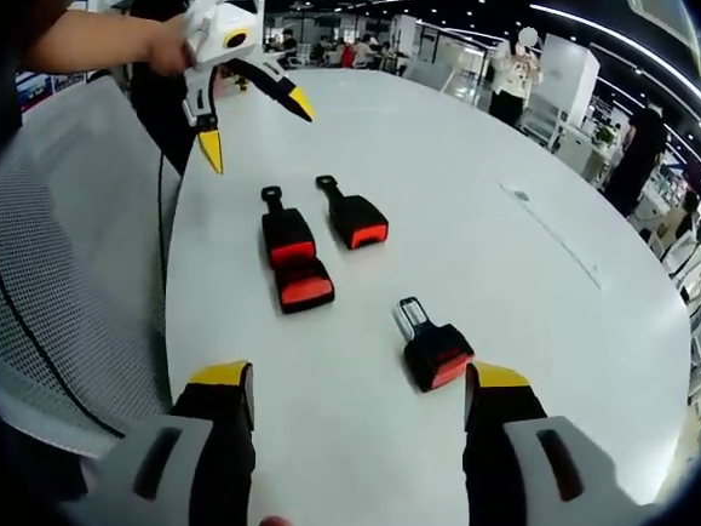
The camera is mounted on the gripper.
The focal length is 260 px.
Using depth, how far is the point at (x=299, y=399) from the point at (x=493, y=383)? Answer: 15.3 centimetres
Using depth, how far is the point at (x=288, y=331) from the point at (x=412, y=106)? Answer: 90.3 centimetres
Using depth, how far is the point at (x=165, y=211) from the point at (x=296, y=252)? Answer: 24.5 centimetres
